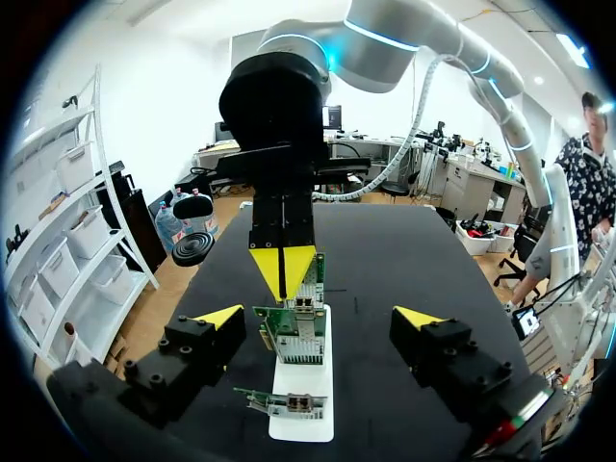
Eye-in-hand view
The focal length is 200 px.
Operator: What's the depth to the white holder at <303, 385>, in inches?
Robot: 8.6 in
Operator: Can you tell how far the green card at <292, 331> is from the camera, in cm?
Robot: 18.6 cm
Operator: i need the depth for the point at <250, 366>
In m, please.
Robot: 0.242 m
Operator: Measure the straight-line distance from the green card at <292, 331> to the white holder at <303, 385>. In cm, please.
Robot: 11.1 cm
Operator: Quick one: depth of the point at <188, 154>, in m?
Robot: 2.136 m
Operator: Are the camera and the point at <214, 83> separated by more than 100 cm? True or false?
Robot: true
